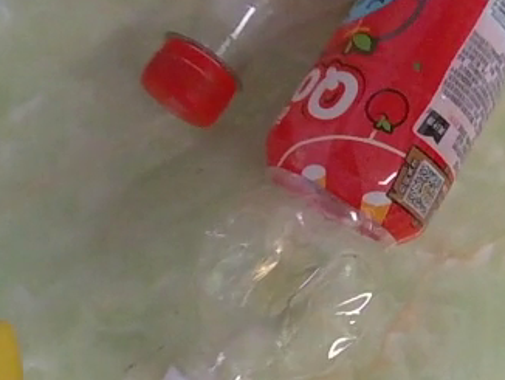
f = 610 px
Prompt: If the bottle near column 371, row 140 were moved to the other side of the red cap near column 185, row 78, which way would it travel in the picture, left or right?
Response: left

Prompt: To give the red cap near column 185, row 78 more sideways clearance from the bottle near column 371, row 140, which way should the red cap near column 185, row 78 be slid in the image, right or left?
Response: left

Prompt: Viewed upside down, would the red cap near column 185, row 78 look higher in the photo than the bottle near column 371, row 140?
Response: no

